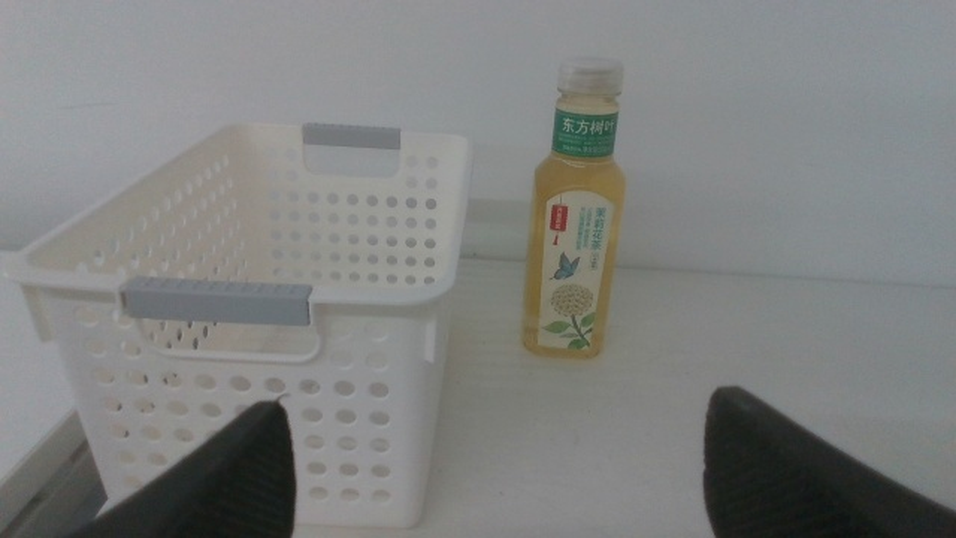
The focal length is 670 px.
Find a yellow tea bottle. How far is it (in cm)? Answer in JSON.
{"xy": [578, 177], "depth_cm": 42.0}
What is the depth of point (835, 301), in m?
0.58
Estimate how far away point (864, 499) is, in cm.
7.9
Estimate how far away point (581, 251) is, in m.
0.44
